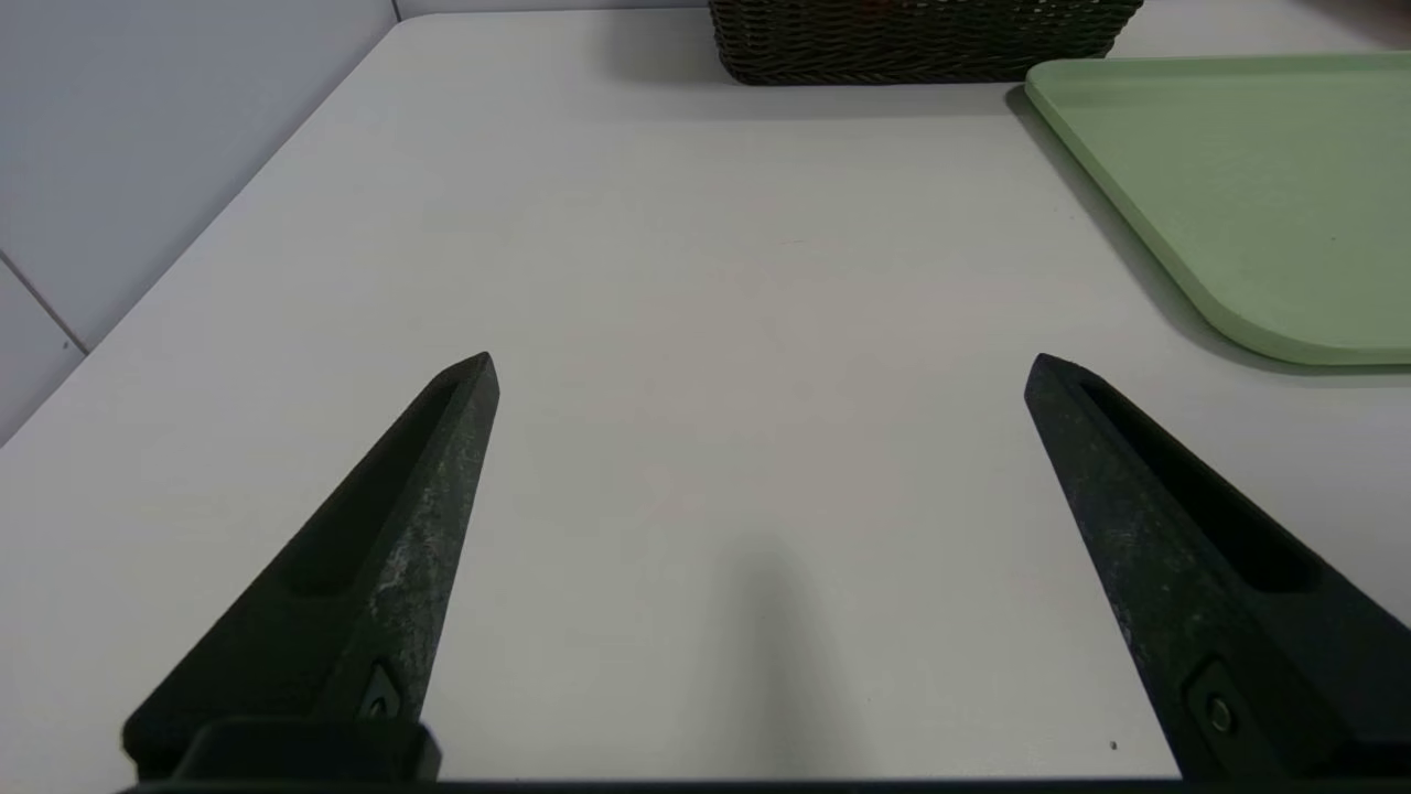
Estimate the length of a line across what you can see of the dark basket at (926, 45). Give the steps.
Physical span ≈ 23.2 cm
Edge pixels: (715, 43), (1113, 43)
Span in the image = 1113 - 715 = 398 px
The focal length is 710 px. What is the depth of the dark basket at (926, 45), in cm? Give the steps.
Distance from the camera = focal length × physical span / span in the image = 710 × 23.2 / 398 = 41.4 cm
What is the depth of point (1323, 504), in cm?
21.2
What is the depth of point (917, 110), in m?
0.407
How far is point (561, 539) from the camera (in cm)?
21.2
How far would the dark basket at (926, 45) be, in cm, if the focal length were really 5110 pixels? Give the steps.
Distance from the camera = focal length × physical span / span in the image = 5110 × 23.2 / 398 = 297.9 cm
